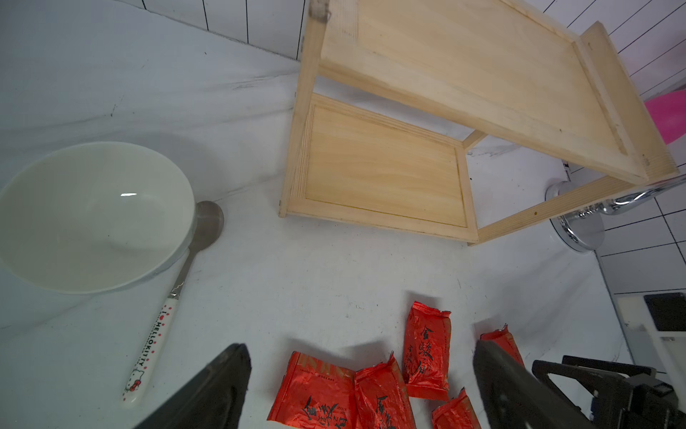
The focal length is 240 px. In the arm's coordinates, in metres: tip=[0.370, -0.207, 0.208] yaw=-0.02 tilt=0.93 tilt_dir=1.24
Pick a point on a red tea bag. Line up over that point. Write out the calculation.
Red tea bag: pixel (384, 410)
Going straight down, the gripper lands at: (285, 333)
Error right in the picture ≈ 0.097 m
Error up in the picture ≈ -0.065 m
Picture right, in the arm's axes = (cos(yaw), sin(yaw)) = (cos(-0.02), sin(-0.02)) = (1.000, -0.020)
Picture up, in the arm's axes = (-sin(yaw), cos(yaw)) = (0.020, 1.000)
Move = error right × picture right + error up × picture up = 0.097 × (1.000, -0.020) + (-0.065) × (0.020, 1.000) = (0.096, -0.067) m
Target = tip + move = (0.370, -0.207) + (0.096, -0.067) = (0.466, -0.274) m
Length of the move = √(0.096² + (-0.067)²) = 0.117 m
Lined up before the move (within 0.02 m)? 0.117 ≥ 0.02, so no
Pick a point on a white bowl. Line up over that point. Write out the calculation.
White bowl: pixel (98, 206)
Going straight down, the gripper lands at: (285, 333)
Error right in the picture ≈ -0.184 m
Error up in the picture ≈ 0.104 m
Picture right, in the arm's axes = (cos(yaw), sin(yaw)) = (cos(-0.02), sin(-0.02)) = (1.000, -0.020)
Picture up, in the arm's axes = (-sin(yaw), cos(yaw)) = (0.020, 1.000)
Move = error right × picture right + error up × picture up = -0.184 × (1.000, -0.020) + 0.104 × (0.020, 1.000) = (-0.182, 0.108) m
Target = tip + move = (0.370, -0.207) + (-0.182, 0.108) = (0.188, -0.099) m
Length of the move = √((-0.182)² + 0.108²) = 0.212 m
Lined up before the move (within 0.02 m)? 0.212 ≥ 0.02, so no
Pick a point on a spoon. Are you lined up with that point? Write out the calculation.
Spoon: pixel (208, 212)
Going straight down, the gripper lands at: (285, 333)
Error right in the picture ≈ -0.093 m
Error up in the picture ≈ 0.109 m
Picture right, in the arm's axes = (cos(yaw), sin(yaw)) = (cos(-0.02), sin(-0.02)) = (1.000, -0.020)
Picture up, in the arm's axes = (-sin(yaw), cos(yaw)) = (0.020, 1.000)
Move = error right × picture right + error up × picture up = -0.093 × (1.000, -0.020) + 0.109 × (0.020, 1.000) = (-0.091, 0.111) m
Target = tip + move = (0.370, -0.207) + (-0.091, 0.111) = (0.279, -0.096) m
Length of the move = √((-0.091)² + 0.111²) = 0.144 m
Lined up (within 0.02 m)? 0.144 ≥ 0.02, so no
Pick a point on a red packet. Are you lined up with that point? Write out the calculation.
Red packet: pixel (427, 328)
Going straight down, the gripper lands at: (285, 333)
Error right in the picture ≈ 0.161 m
Error up in the picture ≈ 0.004 m
Picture right, in the arm's axes = (cos(yaw), sin(yaw)) = (cos(-0.02), sin(-0.02)) = (1.000, -0.020)
Picture up, in the arm's axes = (-sin(yaw), cos(yaw)) = (0.020, 1.000)
Move = error right × picture right + error up × picture up = 0.161 × (1.000, -0.020) + 0.004 × (0.020, 1.000) = (0.161, 0.001) m
Target = tip + move = (0.370, -0.207) + (0.161, 0.001) = (0.531, -0.206) m
Length of the move = √(0.161² + 0.001²) = 0.161 m
Lined up (within 0.02 m)? 0.161 ≥ 0.02, so no
